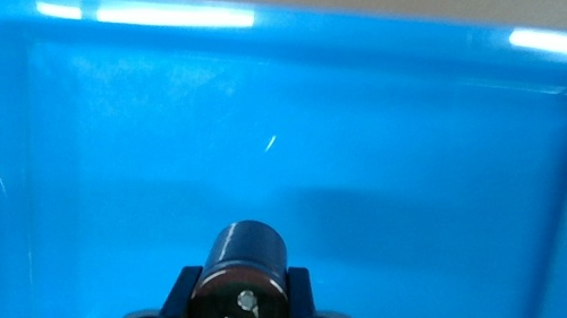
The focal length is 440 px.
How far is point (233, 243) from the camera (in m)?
0.150
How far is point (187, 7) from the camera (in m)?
0.194
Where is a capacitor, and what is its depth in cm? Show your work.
Location: (245, 264)
Edges: (193, 292), (287, 287)
Apparent span = √((287 - 193)² + (292 - 287)²) = 94 px
True span ≈ 2.8 cm
Distance = focal length · true span / apparent span = 440 · 2.8 / 94 = 13.1 cm
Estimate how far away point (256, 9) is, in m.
0.191
